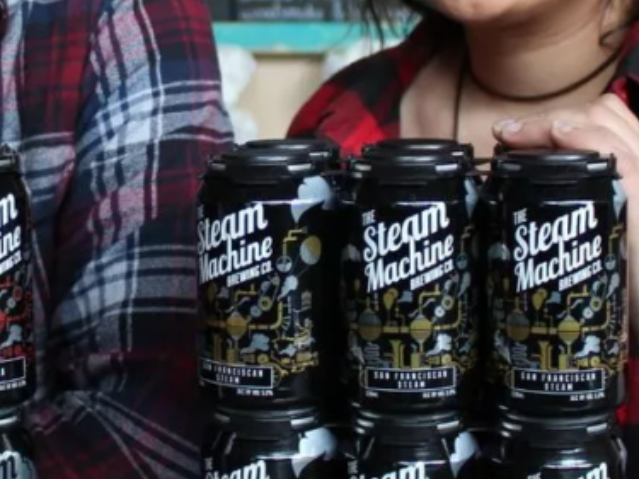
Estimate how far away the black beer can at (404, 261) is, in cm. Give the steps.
Opposite edges: (412, 141), (411, 413)
Actual size ~ 14.6 cm
Apparent size = sqrt((412 - 411)**2 + (413 - 141)**2) = 272 px
Focal length ~ 1500 px
Distance = focal length * actual size / apparent size = 1500 * 14.6 / 272 = 80.5 cm
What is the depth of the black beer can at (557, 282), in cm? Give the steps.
Opposite edges: (555, 151), (560, 417)
Actual size ~ 14.1 cm
Apparent size = sqrt((560 - 555)**2 + (417 - 151)**2) = 266 px
Distance = focal length * actual size / apparent size = 1500 * 14.1 / 266 = 79.5 cm
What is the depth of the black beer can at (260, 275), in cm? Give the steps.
Opposite edges: (266, 141), (266, 412)
Actual size ~ 14.9 cm
Apparent size = 412 - 141 = 271 px
Distance = focal length * actual size / apparent size = 1500 * 14.9 / 271 = 82.5 cm
